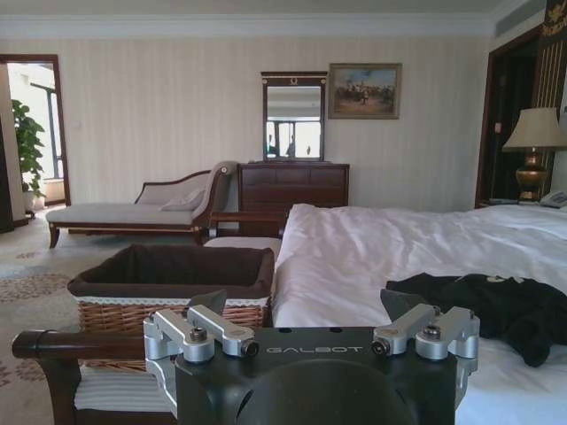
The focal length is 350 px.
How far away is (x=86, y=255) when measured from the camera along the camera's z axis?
121.32 inches

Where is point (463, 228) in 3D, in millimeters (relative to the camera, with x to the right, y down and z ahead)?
(788, 51, 1529)

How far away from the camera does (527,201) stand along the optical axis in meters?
2.649

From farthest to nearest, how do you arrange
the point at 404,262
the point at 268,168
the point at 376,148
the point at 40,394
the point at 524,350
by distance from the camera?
the point at 376,148, the point at 268,168, the point at 40,394, the point at 404,262, the point at 524,350

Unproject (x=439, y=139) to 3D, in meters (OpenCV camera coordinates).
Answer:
(1.706, -0.857, 3.824)

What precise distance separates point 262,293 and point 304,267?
0.193 m

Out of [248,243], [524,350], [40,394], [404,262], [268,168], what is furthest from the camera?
[268,168]

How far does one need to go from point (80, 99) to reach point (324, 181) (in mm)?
2785

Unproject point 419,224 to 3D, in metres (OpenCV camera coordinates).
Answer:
(0.610, 0.033, 1.578)

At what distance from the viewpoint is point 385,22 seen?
364.1 centimetres

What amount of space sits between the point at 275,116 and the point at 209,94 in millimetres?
755

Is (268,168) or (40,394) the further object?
(268,168)

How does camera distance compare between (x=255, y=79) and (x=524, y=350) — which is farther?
(x=255, y=79)

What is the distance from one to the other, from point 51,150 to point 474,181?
17.350ft

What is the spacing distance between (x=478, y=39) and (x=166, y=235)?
12.571 ft

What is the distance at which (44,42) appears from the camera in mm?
3669

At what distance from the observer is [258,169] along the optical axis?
345.1 cm

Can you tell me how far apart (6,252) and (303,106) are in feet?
10.395

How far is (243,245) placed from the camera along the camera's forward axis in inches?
71.95

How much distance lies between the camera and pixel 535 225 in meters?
1.471

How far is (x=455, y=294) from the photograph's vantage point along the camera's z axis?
66.0cm

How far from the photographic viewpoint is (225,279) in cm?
96.8

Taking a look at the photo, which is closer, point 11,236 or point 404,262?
point 404,262
